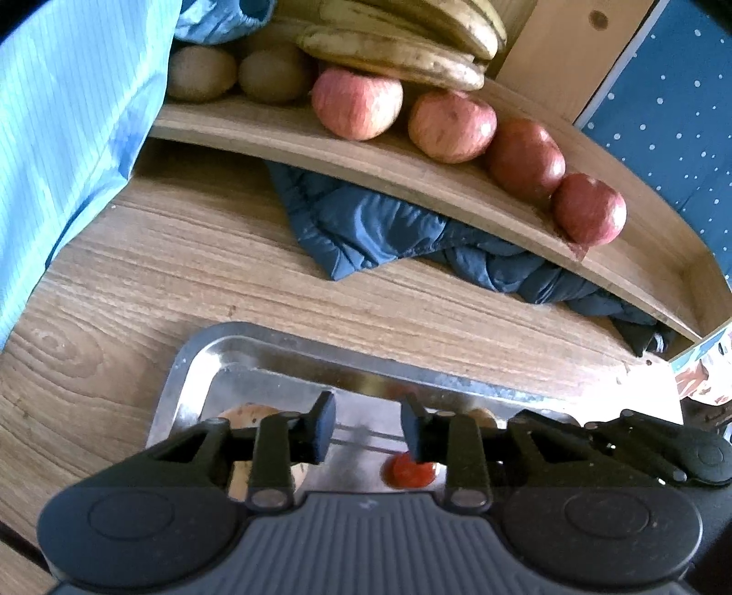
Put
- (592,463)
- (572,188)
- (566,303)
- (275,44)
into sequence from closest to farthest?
(592,463) → (275,44) → (572,188) → (566,303)

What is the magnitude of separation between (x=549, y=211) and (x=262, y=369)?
26.7 centimetres

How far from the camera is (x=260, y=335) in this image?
0.191 m

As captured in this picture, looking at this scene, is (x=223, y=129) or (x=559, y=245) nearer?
(x=223, y=129)

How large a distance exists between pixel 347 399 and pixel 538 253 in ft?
0.613

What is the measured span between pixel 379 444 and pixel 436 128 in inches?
8.54

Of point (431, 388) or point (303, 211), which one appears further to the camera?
point (303, 211)

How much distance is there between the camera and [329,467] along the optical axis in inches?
7.04

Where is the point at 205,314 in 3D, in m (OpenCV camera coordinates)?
(-0.107, -0.002, 0.202)

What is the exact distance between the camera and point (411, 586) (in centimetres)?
3.7

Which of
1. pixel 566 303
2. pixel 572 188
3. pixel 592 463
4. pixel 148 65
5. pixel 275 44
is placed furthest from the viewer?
pixel 566 303

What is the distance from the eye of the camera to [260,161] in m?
0.283

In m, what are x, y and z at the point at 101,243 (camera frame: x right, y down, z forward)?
(-0.210, -0.057, 0.199)

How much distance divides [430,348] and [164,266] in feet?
0.664

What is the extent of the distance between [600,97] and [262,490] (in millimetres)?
372

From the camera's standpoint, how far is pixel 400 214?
238 mm

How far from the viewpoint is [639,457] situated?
0.117 m

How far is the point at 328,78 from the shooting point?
18.5cm

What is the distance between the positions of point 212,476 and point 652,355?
0.488m

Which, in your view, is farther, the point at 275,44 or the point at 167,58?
the point at 275,44

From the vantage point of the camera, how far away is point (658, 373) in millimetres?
315

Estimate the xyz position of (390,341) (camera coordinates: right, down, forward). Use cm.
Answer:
(1.5, 1.7, 23.4)

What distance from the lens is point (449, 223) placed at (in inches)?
9.65
